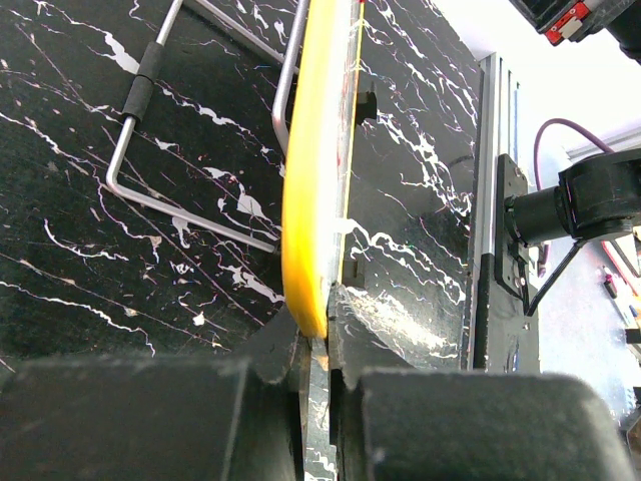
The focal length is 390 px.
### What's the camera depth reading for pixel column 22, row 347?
It's about 16.4cm away.

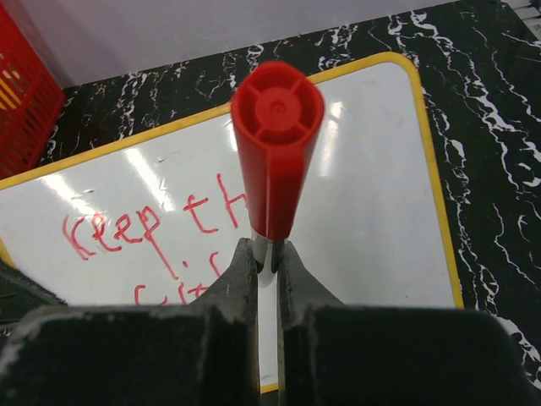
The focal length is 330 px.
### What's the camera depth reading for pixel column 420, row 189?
It's about 22.0cm away.

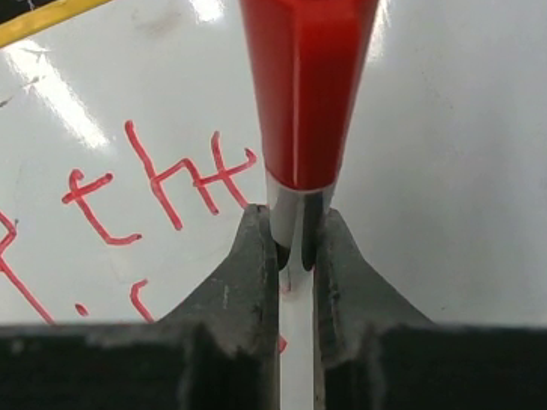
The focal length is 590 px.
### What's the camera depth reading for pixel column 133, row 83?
It's about 17.5cm away.

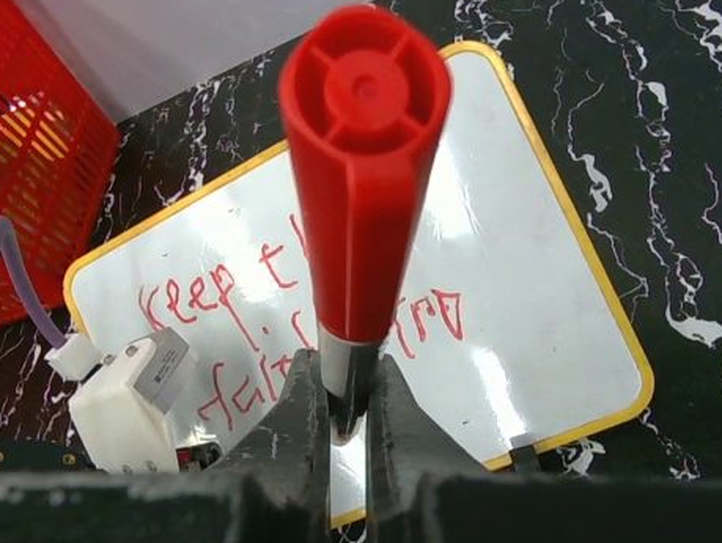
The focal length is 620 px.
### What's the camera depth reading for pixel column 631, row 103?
It's about 44.2cm away.

